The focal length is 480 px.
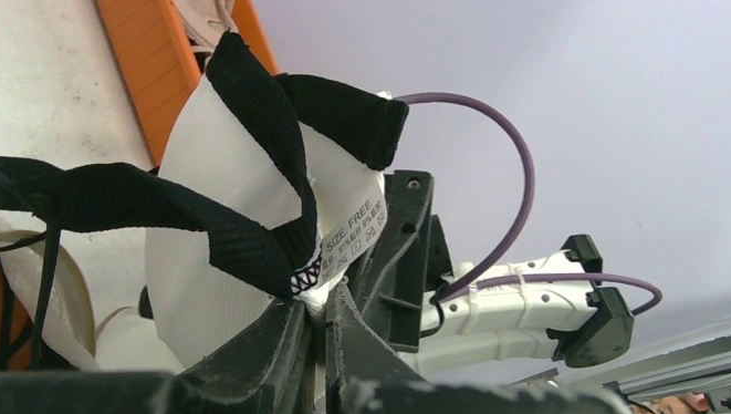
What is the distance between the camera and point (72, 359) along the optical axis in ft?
0.954

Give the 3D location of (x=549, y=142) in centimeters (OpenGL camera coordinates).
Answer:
(29.5, 10.3, -79.8)

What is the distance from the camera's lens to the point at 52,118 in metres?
0.412

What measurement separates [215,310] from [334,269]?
2.07 inches

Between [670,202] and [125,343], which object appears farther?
[670,202]

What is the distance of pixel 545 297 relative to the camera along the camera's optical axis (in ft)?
1.396

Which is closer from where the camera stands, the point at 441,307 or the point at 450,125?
the point at 441,307

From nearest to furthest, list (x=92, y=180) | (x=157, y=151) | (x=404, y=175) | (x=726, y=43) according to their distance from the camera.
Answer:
(x=92, y=180)
(x=404, y=175)
(x=157, y=151)
(x=726, y=43)

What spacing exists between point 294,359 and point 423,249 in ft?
0.601

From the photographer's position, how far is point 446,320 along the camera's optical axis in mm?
406

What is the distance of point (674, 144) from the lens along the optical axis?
2.569 feet

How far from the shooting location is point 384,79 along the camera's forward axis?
0.804 m

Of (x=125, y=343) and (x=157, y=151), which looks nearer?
(x=125, y=343)

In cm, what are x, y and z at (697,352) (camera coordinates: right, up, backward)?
(51.3, -22.6, -75.5)

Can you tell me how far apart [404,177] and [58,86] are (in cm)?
35.9

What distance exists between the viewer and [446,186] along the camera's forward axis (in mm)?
795

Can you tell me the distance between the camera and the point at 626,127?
0.787m

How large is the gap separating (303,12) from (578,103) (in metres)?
0.469

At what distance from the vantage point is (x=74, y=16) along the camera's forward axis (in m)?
0.498

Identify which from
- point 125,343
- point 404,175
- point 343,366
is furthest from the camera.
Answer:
point 125,343

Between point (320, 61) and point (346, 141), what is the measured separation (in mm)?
710

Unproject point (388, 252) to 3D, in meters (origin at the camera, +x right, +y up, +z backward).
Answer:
(0.011, -0.023, -0.234)

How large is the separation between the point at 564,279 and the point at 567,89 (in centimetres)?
45.3
